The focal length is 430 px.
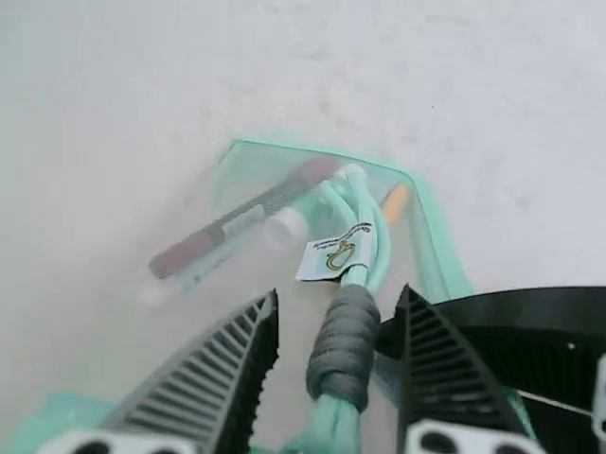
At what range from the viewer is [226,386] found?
0.304 feet

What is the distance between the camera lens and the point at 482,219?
11.28 inches

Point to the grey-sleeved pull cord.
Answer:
(343, 341)

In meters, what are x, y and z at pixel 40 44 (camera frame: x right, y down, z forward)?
(-0.189, -0.130, 0.306)

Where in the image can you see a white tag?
[331, 253]

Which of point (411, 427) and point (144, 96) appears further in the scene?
point (144, 96)

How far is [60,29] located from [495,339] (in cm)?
33.9

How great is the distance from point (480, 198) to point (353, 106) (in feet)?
0.345

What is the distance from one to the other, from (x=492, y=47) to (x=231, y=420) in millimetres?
293

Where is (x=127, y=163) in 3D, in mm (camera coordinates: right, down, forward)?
(-125, -45, 304)

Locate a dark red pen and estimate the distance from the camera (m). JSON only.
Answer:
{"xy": [247, 222], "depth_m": 0.298}

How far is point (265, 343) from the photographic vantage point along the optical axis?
0.116 metres

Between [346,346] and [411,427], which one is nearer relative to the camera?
[411,427]

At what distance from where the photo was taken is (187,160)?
0.987 ft

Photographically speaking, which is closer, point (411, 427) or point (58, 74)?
point (411, 427)

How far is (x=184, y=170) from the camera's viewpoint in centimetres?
30.1

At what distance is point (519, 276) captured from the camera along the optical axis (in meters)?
0.284

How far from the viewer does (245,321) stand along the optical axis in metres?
0.114

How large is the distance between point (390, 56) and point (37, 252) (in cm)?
28.6

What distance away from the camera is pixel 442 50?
28.7 centimetres
